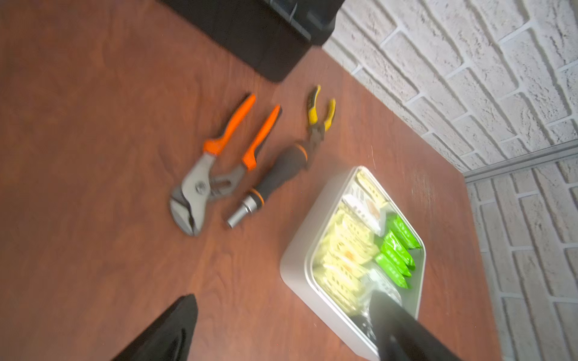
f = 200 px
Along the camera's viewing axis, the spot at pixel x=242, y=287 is 0.22 m out.
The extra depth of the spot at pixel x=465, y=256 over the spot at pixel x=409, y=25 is 0.13 m.
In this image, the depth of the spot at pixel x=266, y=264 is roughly 0.24 m.
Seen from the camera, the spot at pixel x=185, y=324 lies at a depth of 0.08 m.
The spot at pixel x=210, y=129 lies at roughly 0.25 m from the camera.
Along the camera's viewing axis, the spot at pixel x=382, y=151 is 0.46 m out.
